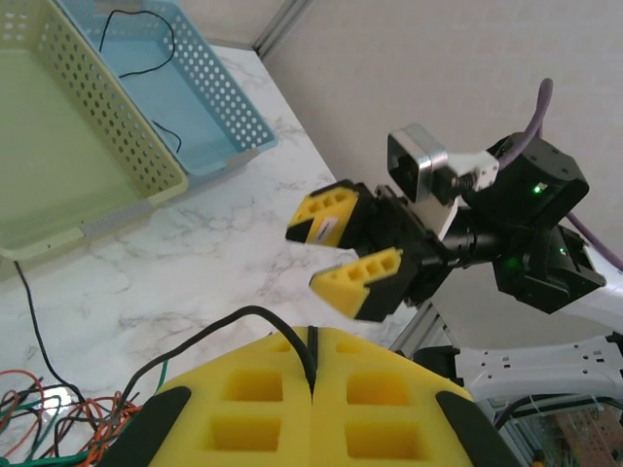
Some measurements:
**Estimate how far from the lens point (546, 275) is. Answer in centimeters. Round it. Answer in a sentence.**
From the viewpoint of this photo, point (546, 275) is 32 cm away.

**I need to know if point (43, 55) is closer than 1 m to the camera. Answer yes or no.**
Yes.

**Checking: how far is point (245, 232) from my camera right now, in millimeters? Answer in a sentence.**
In camera coordinates, point (245, 232) has a depth of 598 mm.

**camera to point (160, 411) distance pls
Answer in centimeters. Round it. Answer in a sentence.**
The z-distance from the camera to point (160, 411) is 6 cm.

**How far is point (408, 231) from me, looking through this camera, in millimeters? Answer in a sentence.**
From the lens, point (408, 231) is about 285 mm away.

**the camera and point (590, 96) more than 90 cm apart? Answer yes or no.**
No.

